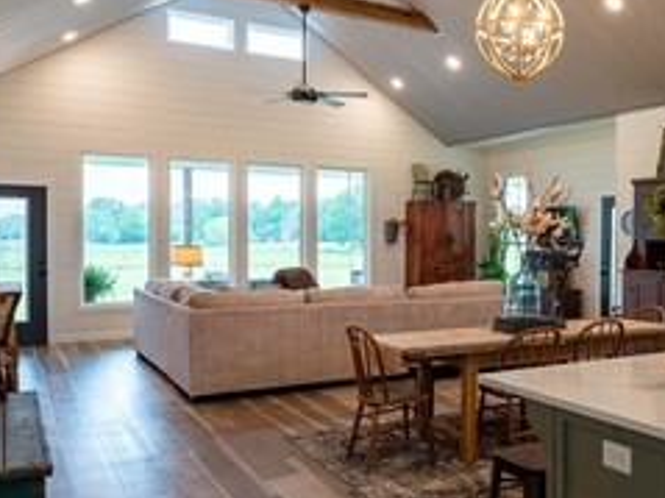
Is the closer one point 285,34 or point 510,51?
point 510,51

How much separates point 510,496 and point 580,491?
1.94m

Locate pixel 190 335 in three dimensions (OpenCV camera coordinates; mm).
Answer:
(-1050, 708, 6820)

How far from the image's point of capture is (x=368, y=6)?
9958 mm

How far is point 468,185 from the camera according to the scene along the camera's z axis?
1340 cm

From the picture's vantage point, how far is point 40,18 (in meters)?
9.03

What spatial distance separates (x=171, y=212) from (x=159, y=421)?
5.93 m

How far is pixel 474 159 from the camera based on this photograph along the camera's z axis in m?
13.4

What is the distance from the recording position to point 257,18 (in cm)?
1218

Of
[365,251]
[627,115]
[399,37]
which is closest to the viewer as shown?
[627,115]

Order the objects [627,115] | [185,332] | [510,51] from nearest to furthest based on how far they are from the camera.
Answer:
[510,51] < [185,332] < [627,115]

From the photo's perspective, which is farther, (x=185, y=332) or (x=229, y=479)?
(x=185, y=332)

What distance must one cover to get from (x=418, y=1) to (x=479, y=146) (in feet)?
13.4

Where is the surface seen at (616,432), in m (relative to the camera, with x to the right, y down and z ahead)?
(0.84, 0.55, 2.12)

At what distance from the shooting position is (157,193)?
465 inches

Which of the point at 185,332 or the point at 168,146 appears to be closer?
the point at 185,332

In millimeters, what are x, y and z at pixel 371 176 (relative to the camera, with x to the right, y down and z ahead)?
(751, -1189, 12831)

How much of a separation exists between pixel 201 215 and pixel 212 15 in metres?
2.91

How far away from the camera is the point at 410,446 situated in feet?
17.0

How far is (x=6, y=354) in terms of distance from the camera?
21.0 ft

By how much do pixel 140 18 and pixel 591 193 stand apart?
22.3 ft

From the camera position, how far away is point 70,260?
11458 mm

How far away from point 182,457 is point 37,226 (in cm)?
682
